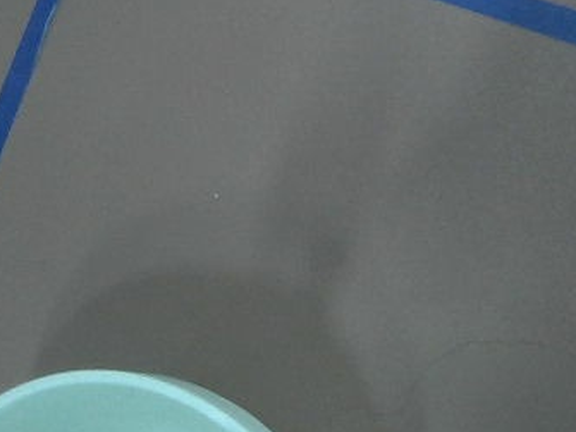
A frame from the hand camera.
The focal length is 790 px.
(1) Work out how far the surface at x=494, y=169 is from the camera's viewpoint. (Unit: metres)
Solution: 0.246 metres
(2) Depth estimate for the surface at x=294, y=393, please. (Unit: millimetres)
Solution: 263 millimetres
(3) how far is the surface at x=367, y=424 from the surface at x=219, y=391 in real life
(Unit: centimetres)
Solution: 5.1 centimetres
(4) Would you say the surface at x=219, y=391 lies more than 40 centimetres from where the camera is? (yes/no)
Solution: No
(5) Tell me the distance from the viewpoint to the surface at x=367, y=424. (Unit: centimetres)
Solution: 25.7 centimetres
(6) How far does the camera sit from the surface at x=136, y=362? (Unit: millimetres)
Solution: 277 millimetres
